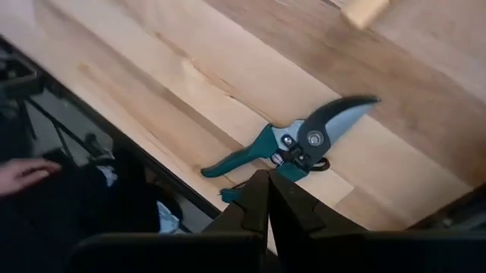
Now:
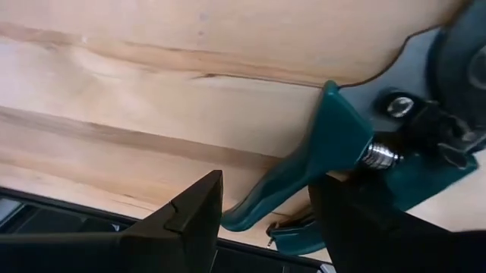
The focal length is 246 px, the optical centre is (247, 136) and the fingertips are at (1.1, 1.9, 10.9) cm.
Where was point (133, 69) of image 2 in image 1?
[202, 78]
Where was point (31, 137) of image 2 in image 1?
[130, 80]
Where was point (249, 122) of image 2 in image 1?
[238, 122]
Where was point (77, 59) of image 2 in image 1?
[183, 63]
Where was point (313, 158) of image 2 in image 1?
[253, 149]
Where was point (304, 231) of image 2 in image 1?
[238, 192]
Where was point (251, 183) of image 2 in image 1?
[225, 154]
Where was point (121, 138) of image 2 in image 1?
[174, 101]
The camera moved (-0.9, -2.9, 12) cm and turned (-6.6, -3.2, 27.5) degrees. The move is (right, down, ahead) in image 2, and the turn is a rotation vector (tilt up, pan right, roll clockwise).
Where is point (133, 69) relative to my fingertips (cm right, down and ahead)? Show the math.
In image 1: (202, 78)
Lens distortion: small
Without the rotation = (202, 78) rotated by (6.6, 3.2, -27.5) degrees = (186, 74)
Parallax in x = 186 - 133 = 53 px
Pixels from centre = 186 - 247 = -61 px
Depth = (focal length × move right - pixels from centre × move ahead) / parallax = (246 × (-0.9) - (-61) × 12) / 53 = (-221.4 - (-732)) / 53 = 510.6 / 53 = 9.6 cm
Right of the camera = (x - centre x) × depth / focal length = (133 - 247) × 9.6 / 246 = -4.4 cm
Down from the camera = (y - centre y) × depth / focal length = (69 - 136) × 9.6 / 246 = -2.6 cm
From the fingertips = (right, down, depth) - fingertips = (-4.4, -2.6, 9.6) - (1.1, 1.9, 10.9) = (-5.5, -4.5, -1.3) cm
Between the fingers? no
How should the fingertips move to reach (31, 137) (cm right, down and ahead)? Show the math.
In image 1: (130, 80)
Lens distortion: small
Without the rotation = (130, 80) rotated by (6.6, 3.2, -27.5) degrees = (125, 110)
Parallax in x = 125 - 31 = 94 px
Pixels from centre = 125 - 247 = -122 px
Depth = (focal length × move right - pixels from centre × move ahead) / parallax = (246 × (-0.9) - (-122) × 12) / 94 = (-221.4 - (-1464)) / 94 = 1242.6 / 94 = 13.2 cm
Right of the camera ≈ -11.8 cm
Down from the camera ≈ 0.0 cm
From the fingertips = (right, down, depth) - fingertips = (-11.8, 0.0, 13.2) - (1.1, 1.9, 10.9) = (-12.9, -1.9, 2.3) cm
Between the fingers? no
